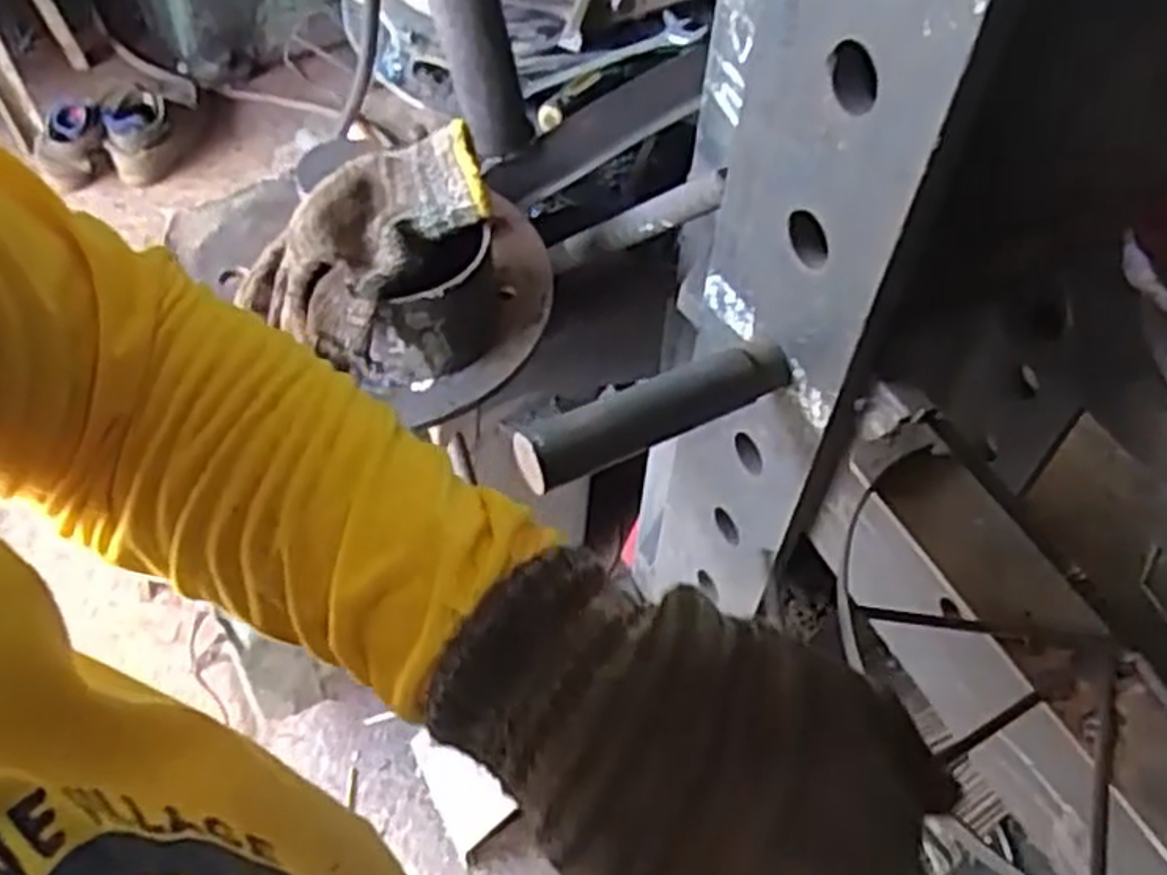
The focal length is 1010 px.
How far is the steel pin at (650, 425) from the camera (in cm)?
56.0
